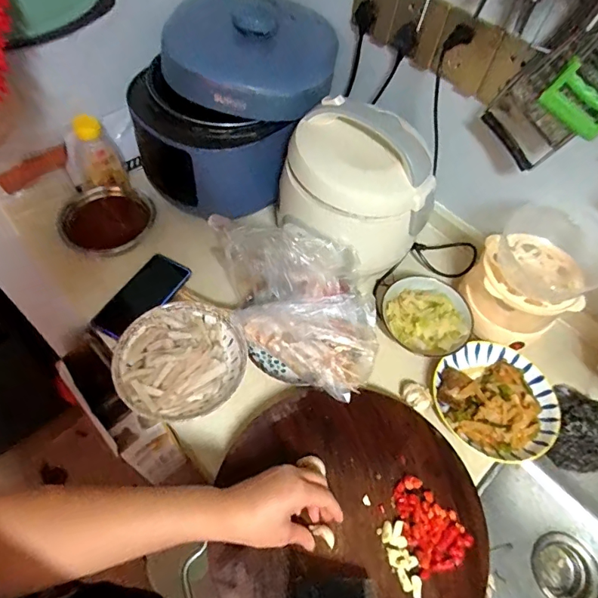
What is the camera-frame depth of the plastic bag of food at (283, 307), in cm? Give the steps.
Edge pixels: (286, 223), (340, 401)
Real size across the view ≈ 25.9 cm
Apparent size = √((340 - 286)² + (401 - 223)²) = 186 px
Focal length ≈ 450 px
Distance = focal length × real size / apparent size = 450 × 25.9 / 186 = 62.7 cm
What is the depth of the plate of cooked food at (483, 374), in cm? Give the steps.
Edge pixels: (432, 401), (558, 402)
Real size across the view ≈ 17.8 cm
Apparent size = √((558 - 432)² + (402 - 401)²) = 126 px
Distance = focal length × real size / apparent size = 450 × 17.8 / 126 = 63.6 cm
